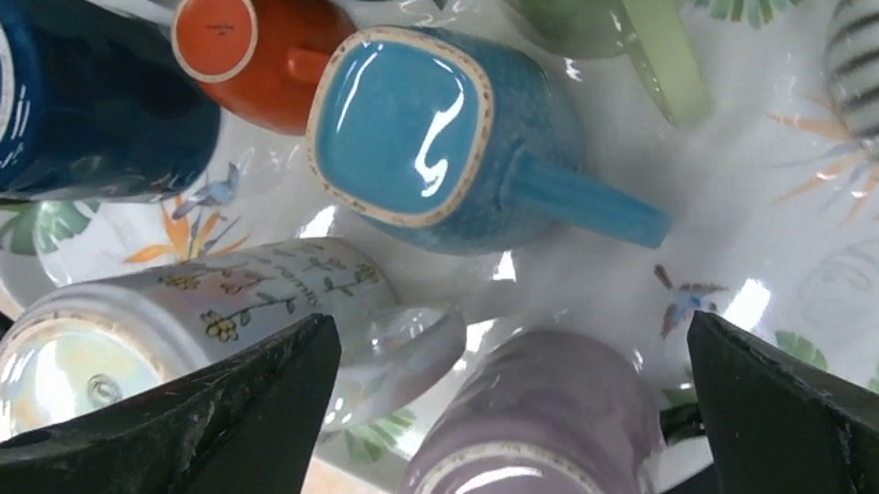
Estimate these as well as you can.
If this image is rotated 90 degrees counterclockwise, would the small orange mug at (x=258, y=30) end up above or below the gripper?
=> below
Numbering the items starting from the image's right edge, which gets number 1, the blue mug at (x=80, y=117) or the small orange mug at (x=258, y=30)?
=> the small orange mug
If you read the image row by row starting at the top edge, which of the blue mug at (x=80, y=117) or the small orange mug at (x=258, y=30) comes up first?
=> the small orange mug
